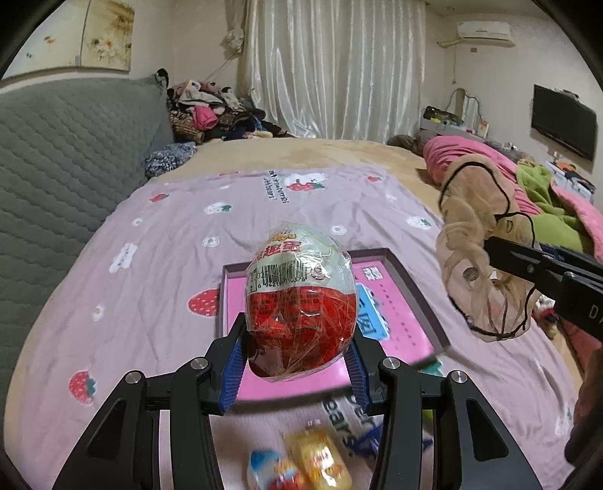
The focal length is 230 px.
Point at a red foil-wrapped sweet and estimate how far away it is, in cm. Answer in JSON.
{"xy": [302, 302], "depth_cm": 8.6}
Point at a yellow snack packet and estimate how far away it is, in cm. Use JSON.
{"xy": [312, 449], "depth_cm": 17.4}
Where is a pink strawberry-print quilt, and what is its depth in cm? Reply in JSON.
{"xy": [136, 302], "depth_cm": 32.8}
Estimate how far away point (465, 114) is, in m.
2.262
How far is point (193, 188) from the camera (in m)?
0.675
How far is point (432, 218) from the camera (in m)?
0.577
